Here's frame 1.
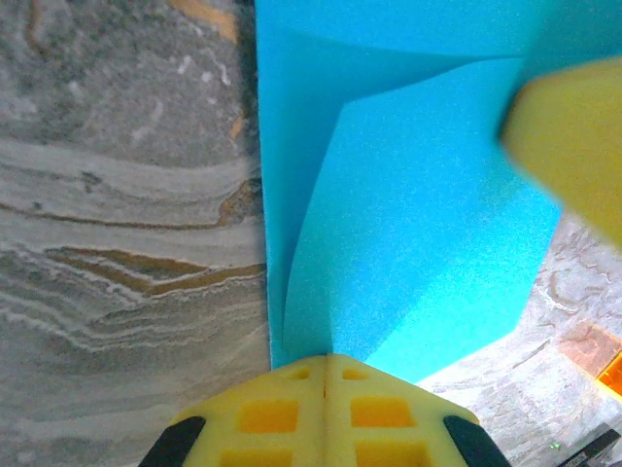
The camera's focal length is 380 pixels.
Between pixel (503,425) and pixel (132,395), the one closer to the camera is pixel (132,395).
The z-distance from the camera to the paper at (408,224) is 83 mm.
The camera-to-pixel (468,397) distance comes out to 153 mm.
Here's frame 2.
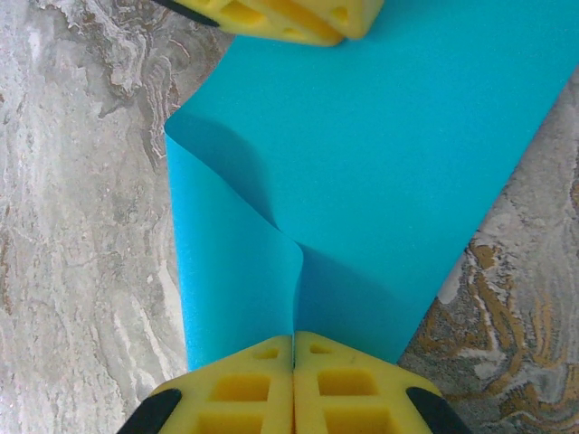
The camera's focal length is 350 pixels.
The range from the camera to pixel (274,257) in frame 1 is 69 mm.
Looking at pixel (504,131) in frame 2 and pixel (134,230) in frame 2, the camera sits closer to pixel (504,131) in frame 2.
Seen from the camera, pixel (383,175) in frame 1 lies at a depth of 72 mm.
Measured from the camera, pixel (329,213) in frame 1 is 70 mm away.
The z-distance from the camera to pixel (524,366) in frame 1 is 169 mm.
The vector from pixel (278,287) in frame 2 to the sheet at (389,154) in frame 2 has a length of 47 mm.
